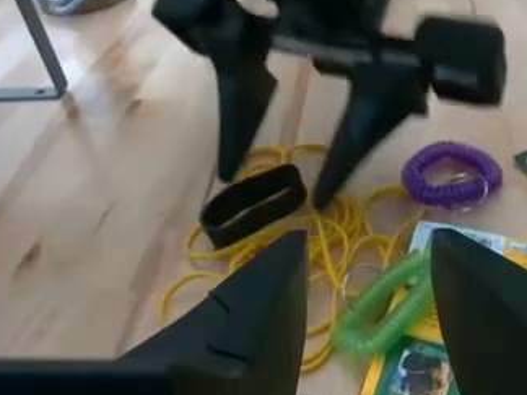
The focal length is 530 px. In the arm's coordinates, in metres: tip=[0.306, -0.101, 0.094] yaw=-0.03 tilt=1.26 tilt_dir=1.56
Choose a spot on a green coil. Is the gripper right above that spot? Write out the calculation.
Green coil: at (381, 298)
Where the gripper would land: below the picture
Offset right in the picture ≈ 0.008 m
Offset up in the picture ≈ 0.064 m
Picture right, in the arm's axes = (cos(yaw), sin(yaw)) = (cos(-0.03), sin(-0.03)) = (1.000, -0.030)
Picture up, in the arm's axes = (-sin(yaw), cos(yaw)) = (0.030, 1.000)
Move = offset right × picture right + offset up × picture up = 0.008 × (1.000, -0.030) + 0.064 × (0.030, 1.000) = (0.010, 0.064) m
Target = tip + move = (0.306, -0.101) + (0.010, 0.064) = (0.316, -0.037) m
Length of the move = √(0.010² + 0.064²) = 0.065 m
Lined up (within 0.02 m)? 0.065 ≥ 0.02, so no
